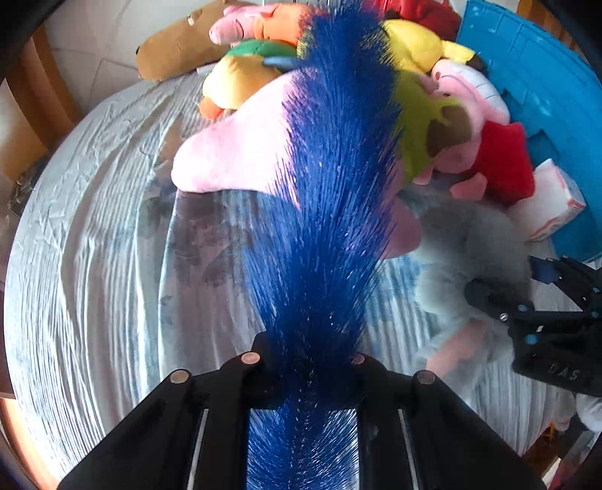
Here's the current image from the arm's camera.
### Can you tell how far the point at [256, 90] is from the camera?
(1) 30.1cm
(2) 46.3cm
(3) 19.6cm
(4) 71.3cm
3

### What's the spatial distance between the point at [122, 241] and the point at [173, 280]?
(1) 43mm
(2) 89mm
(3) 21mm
2

